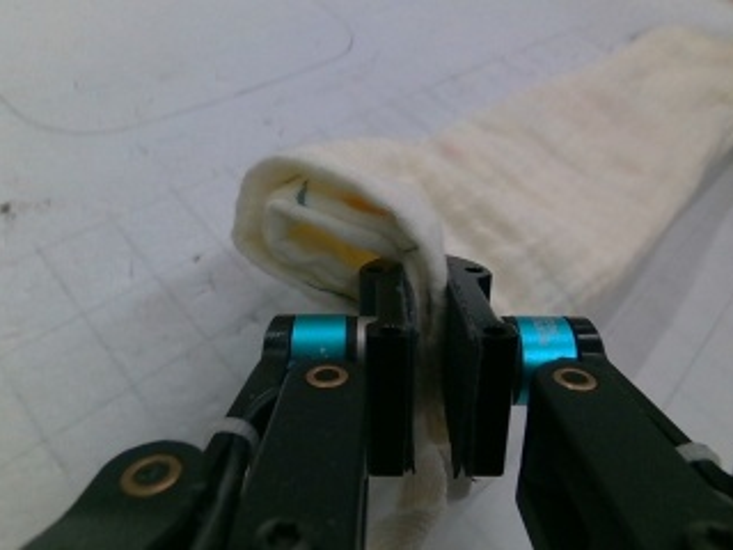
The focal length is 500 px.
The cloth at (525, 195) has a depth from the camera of 15 cm.
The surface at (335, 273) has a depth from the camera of 11 cm.
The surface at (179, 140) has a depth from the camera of 17 cm.
